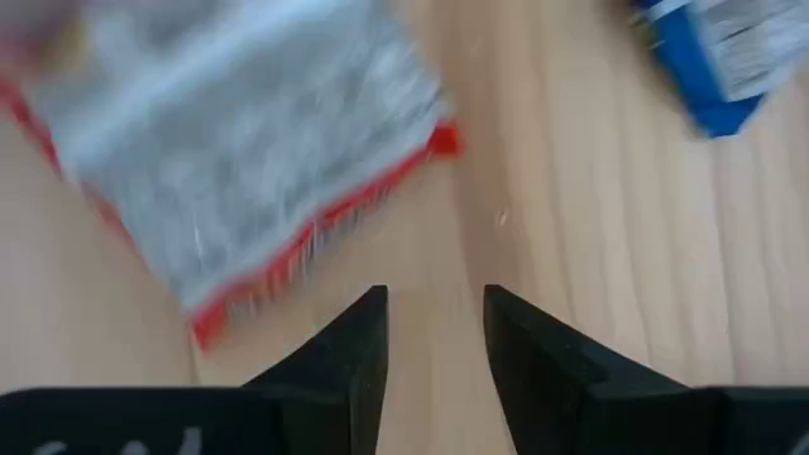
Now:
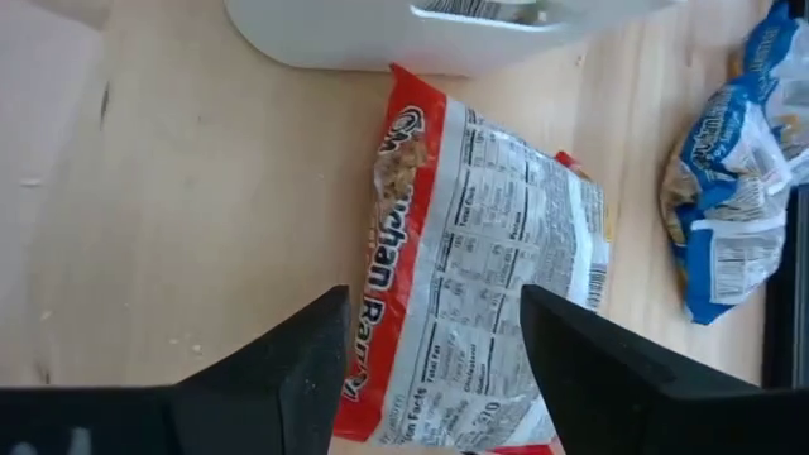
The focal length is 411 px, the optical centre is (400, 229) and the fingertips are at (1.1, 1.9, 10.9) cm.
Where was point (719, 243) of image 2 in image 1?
[705, 19]
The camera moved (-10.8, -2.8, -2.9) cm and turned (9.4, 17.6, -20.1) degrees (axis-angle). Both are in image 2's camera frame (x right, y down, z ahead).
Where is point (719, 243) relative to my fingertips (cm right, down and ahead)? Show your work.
Same point in image 1: (705, 19)
Lens distortion: small
Corrected for the turn = (705, 19) rotated by (-9.4, -17.6, 20.1) degrees = (565, 196)
Shift in x = 565 - 719 = -154 px
Pixels from centre = 565 - 400 = 165 px
Depth = (focal length × move right - pixels from centre × move ahead) / shift = (411 × (-10.8) - 165 × (-2.9)) / (-154) = (-4438.8 - (-478.5)) / (-154) = -3960.3 / (-154) = 25.7 cm
Right of the camera ≈ 20.3 cm
Down from the camera ≈ 0.9 cm
Offset = (right, down, depth) - fingertips = (20.3, 0.9, 25.7) - (1.1, 1.9, 10.9) = (19.2, -1.0, 14.8) cm
Between the fingers? no
